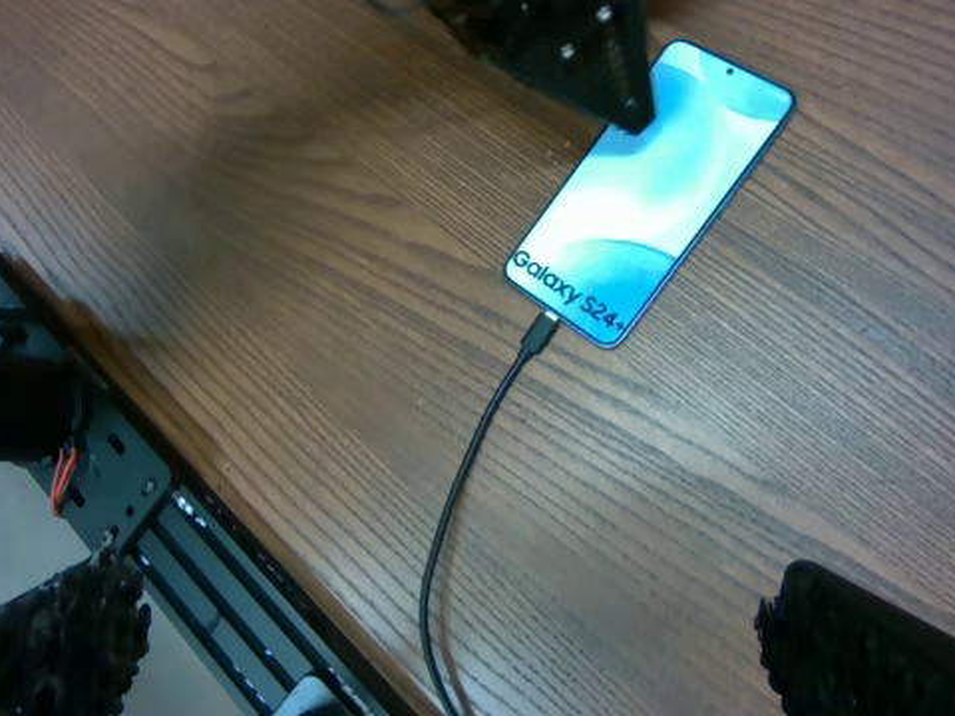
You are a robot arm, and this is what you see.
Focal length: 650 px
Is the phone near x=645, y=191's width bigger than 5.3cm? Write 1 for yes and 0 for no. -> 1
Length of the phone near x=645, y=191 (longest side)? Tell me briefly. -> Measured end to end, the phone near x=645, y=191 is approximately 15.7cm.
